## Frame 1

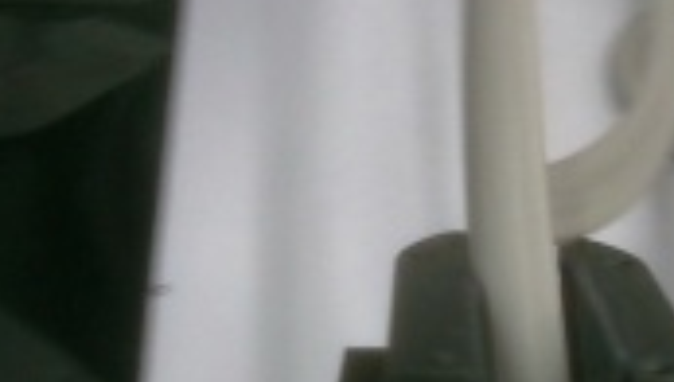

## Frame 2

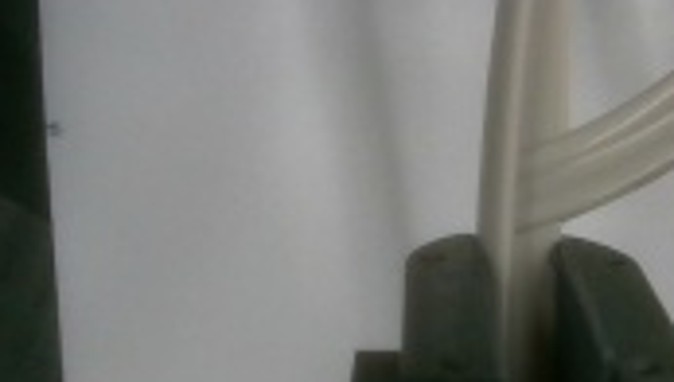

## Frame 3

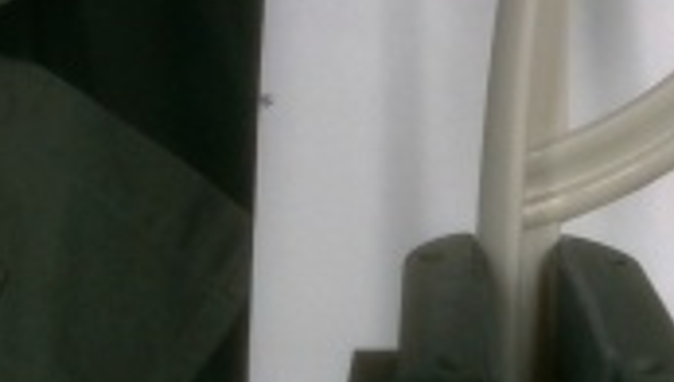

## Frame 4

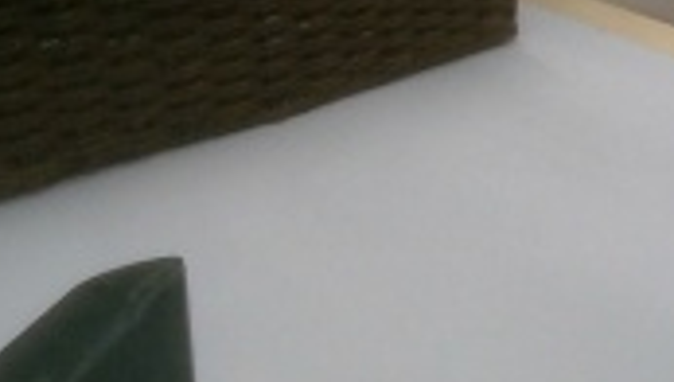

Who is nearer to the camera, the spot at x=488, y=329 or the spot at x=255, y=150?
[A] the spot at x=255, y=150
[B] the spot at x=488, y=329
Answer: B
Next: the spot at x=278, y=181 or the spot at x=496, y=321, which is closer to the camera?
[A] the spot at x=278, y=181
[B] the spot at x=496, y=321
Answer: B
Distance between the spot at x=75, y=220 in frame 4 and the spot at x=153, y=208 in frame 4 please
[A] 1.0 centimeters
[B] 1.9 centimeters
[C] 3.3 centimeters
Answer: C
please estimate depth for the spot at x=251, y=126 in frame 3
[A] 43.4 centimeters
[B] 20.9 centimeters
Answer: B
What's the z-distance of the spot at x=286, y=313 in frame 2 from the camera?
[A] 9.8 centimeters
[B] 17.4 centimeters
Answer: B
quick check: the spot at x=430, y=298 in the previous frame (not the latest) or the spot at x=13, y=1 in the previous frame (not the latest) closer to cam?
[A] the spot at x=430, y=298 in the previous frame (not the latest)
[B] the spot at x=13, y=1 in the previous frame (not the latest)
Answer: A
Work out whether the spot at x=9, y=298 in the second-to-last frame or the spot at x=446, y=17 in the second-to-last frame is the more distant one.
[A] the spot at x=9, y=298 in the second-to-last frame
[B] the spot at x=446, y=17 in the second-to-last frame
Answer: A
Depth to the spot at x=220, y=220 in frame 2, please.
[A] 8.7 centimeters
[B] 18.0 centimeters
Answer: B
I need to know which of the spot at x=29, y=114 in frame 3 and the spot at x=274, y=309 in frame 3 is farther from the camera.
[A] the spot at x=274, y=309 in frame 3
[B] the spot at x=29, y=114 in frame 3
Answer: B
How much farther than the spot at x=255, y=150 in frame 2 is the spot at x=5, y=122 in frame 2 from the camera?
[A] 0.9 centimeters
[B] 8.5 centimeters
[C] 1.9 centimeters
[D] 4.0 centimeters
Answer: B
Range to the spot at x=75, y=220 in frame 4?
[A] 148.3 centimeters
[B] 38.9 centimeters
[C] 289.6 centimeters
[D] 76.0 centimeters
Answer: B
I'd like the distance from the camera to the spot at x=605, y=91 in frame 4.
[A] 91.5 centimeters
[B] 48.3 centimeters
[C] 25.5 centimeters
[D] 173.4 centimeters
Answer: B
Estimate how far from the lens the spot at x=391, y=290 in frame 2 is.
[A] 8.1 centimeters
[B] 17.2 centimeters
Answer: B
